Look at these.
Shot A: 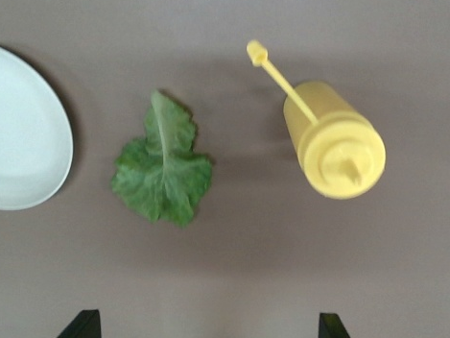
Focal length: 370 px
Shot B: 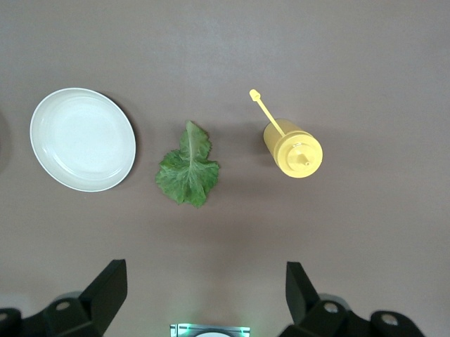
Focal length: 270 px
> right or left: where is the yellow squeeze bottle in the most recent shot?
right
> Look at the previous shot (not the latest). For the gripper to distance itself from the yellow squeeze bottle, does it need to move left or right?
left
